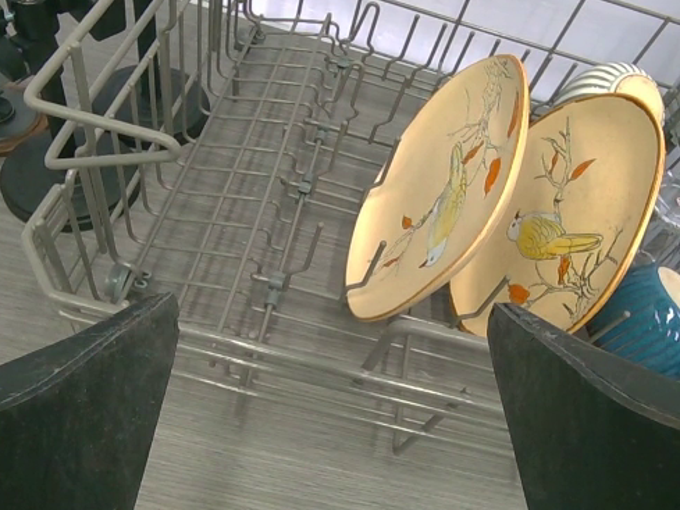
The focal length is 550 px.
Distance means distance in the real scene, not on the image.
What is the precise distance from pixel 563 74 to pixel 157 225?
20.06 inches

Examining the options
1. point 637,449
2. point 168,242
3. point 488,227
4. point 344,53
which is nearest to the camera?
point 637,449

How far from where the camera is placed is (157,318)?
135 mm

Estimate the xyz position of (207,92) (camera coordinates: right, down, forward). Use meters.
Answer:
(-0.139, -0.171, 0.567)

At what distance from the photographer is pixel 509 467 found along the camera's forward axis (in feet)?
1.343

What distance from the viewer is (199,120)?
52.8 cm

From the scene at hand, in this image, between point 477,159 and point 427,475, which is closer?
point 477,159

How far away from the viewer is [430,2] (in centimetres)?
64.3

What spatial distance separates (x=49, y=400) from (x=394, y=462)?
0.342m

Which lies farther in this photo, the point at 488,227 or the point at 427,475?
the point at 427,475

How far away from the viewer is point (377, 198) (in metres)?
0.463

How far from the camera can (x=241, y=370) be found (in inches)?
15.94

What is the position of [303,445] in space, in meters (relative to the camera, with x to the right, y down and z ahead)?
(-0.026, 0.134, 0.386)

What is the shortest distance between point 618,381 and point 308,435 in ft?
1.079

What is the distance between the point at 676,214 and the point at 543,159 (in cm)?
11.0

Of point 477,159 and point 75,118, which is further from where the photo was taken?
point 477,159

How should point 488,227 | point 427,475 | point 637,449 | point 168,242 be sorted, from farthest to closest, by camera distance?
point 168,242
point 427,475
point 488,227
point 637,449

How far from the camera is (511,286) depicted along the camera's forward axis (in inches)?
16.06

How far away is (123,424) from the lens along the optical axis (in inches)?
4.50

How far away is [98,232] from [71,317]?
94 millimetres

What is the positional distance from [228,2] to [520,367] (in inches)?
20.65

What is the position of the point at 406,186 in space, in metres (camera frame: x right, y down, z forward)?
(0.054, -0.055, 0.438)

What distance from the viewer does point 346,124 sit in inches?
22.16
